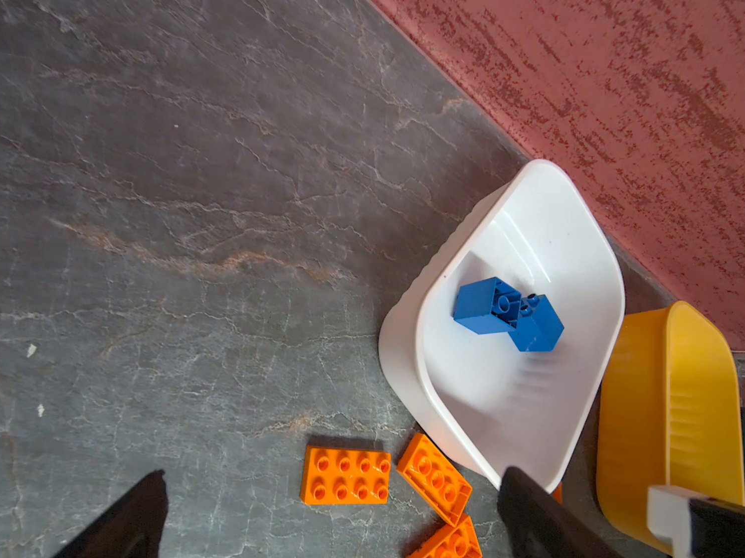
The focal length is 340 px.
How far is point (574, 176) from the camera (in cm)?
42.9
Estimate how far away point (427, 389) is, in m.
0.201
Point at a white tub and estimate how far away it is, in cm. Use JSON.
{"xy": [501, 403], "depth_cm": 30.7}
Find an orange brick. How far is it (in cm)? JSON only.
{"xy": [345, 476], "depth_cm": 22.9}
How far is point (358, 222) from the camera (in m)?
0.276
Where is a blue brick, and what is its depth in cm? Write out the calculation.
Location: (538, 331)
Endpoints: (527, 351), (548, 301)
Size in the image = sqrt((548 - 527)^2 + (351 - 301)^2) = 54 px
Actual size: about 4.8 cm
Depth = focal length * actual size / size in the image = 340 * 4.8 / 54 = 30.2 cm
